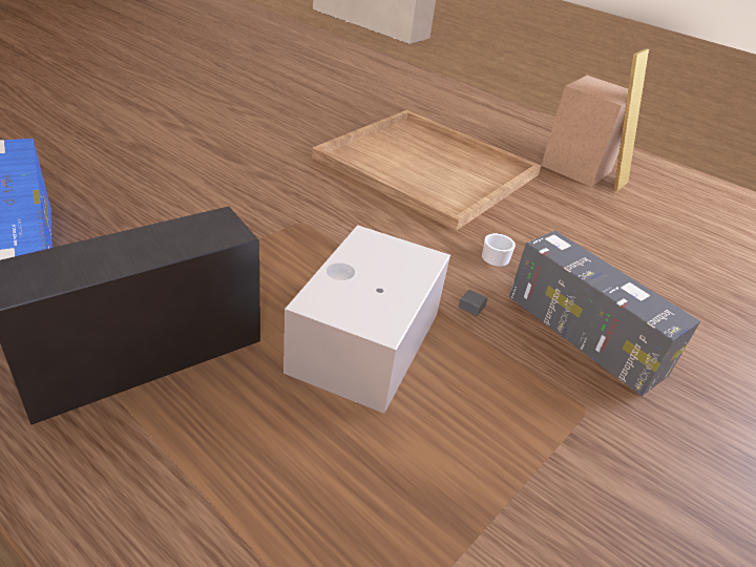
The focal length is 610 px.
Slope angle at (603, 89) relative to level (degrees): 0
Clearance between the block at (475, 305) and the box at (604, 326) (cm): 3.4
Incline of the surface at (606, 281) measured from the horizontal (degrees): 0
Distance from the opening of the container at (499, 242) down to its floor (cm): 1.6
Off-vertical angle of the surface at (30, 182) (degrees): 65
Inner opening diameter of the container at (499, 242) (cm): 3.0
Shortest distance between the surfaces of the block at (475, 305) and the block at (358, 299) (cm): 2.6
